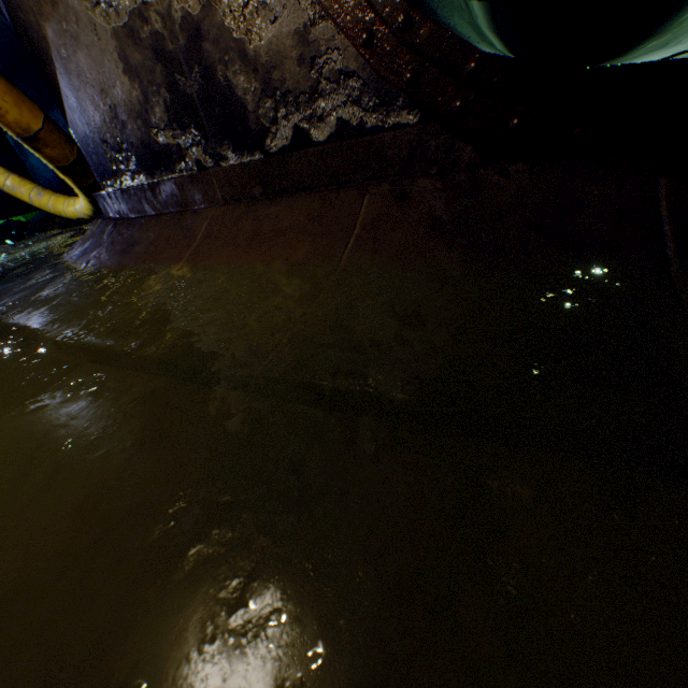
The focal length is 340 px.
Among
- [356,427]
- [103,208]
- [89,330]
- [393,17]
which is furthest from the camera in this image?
[103,208]

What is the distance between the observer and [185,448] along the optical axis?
1.17 meters

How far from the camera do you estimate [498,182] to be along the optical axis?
161 cm

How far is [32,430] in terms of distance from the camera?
145cm

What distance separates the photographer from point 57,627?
775 millimetres

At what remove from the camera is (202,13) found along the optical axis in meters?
2.01

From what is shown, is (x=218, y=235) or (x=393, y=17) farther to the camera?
(x=218, y=235)

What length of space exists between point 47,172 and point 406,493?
40.9 feet

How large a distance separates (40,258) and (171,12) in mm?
3934

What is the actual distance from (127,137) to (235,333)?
7.91 feet

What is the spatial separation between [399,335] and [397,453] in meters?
0.42

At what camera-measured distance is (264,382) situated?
125 cm

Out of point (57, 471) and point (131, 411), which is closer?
point (57, 471)

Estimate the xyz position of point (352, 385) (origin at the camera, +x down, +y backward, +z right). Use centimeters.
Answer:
(13, -108, 3)

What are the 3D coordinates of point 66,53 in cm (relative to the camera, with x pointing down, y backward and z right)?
(-217, -256, -207)

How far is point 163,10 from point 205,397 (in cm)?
241

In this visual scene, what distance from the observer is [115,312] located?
81.4 inches

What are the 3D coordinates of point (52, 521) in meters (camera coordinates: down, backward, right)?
(0.53, -1.03, -0.87)

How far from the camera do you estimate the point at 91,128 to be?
2.95 m

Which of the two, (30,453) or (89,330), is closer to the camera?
(30,453)

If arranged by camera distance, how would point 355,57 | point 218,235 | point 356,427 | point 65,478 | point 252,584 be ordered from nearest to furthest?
1. point 252,584
2. point 356,427
3. point 65,478
4. point 355,57
5. point 218,235

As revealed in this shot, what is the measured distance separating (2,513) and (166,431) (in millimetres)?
512

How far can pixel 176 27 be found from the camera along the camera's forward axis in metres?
2.11
